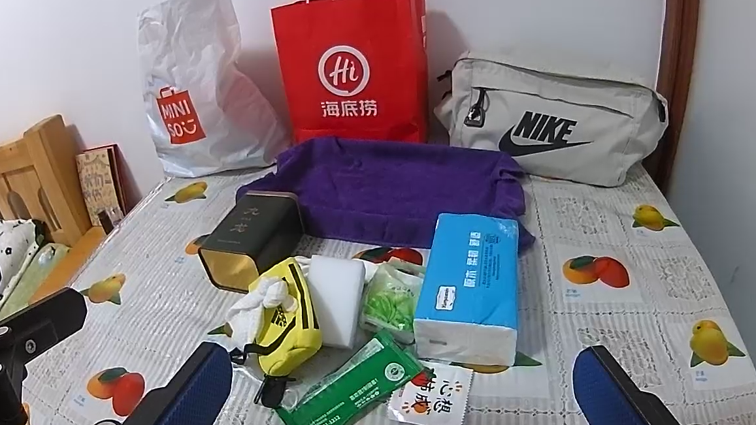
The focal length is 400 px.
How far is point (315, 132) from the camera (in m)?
0.675
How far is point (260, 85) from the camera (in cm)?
73.7
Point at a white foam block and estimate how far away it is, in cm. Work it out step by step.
Pixel: (334, 281)
Edge pixels: (326, 344), (338, 258)
Apparent span = √((338 - 326)² + (344 - 258)²) = 87 px
True span ≈ 7.9 cm
Depth = focal length × true span / apparent span = 400 × 7.9 / 87 = 36.3 cm
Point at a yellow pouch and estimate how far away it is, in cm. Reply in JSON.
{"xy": [291, 336], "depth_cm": 31.5}
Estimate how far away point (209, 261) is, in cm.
41.9
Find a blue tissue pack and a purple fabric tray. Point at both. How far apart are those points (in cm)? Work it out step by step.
Blue tissue pack: at (465, 318), depth ≈ 32.1 cm
Purple fabric tray: at (370, 192), depth ≈ 58.6 cm
Offset in the image plane ≈ 16.2 cm
Depth offset = 58.6 - 32.1 = 26.5 cm
Straight-line distance = √(offset in the image plane² + depth offset²) = √(16.2² + 26.5²) = 31.1 cm
